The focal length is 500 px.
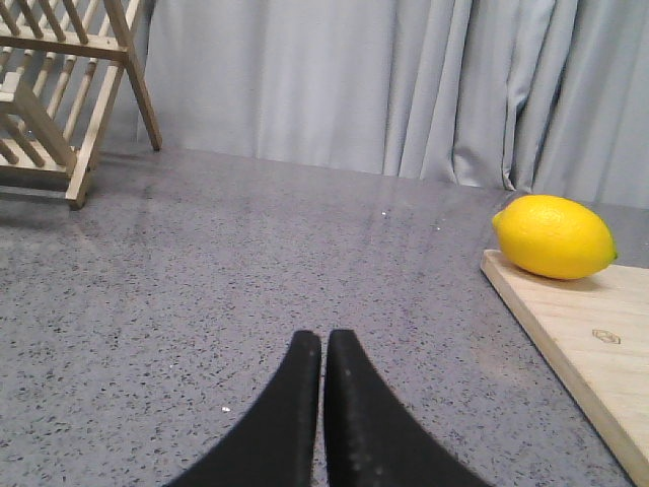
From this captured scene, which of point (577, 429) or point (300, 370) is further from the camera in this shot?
point (577, 429)

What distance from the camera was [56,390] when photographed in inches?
9.28

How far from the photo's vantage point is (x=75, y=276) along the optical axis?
342 mm

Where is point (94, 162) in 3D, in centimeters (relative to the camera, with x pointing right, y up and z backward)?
(-22.1, 5.8, -48.2)

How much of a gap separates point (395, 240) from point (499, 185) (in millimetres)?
350

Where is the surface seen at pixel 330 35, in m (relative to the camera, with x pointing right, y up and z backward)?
(0.007, 0.266, -0.712)

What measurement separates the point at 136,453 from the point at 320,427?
0.250 ft

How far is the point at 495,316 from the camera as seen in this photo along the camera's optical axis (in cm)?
36.6

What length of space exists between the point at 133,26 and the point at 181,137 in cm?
20.1

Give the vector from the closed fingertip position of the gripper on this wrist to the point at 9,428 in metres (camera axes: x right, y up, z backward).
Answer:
(-0.132, -0.053, -0.095)

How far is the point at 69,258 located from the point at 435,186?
1.728 feet

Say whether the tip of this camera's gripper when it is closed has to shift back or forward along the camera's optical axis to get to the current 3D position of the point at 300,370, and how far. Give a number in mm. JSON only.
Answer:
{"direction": "back", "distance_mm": 24}

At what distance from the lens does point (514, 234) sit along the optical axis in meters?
0.390

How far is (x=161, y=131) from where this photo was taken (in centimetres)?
75.1

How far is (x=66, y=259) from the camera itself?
0.364 metres

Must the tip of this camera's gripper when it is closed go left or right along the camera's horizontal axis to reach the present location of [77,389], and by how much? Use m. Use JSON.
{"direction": "left", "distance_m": 0.116}

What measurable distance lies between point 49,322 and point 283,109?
53.2 cm

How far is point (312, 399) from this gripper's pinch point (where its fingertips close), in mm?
32

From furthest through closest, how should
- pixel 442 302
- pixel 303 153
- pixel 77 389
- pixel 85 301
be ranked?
pixel 303 153, pixel 442 302, pixel 85 301, pixel 77 389

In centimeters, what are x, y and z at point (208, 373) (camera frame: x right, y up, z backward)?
(-6.1, -7.8, -26.1)

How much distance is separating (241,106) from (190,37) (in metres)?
0.116

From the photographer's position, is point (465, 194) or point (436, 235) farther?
point (465, 194)

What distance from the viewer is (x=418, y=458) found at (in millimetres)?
68

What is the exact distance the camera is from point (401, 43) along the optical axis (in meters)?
0.729

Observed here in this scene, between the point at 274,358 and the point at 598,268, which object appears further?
the point at 598,268

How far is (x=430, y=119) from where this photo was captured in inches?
29.23

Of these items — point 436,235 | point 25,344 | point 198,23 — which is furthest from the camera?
point 198,23
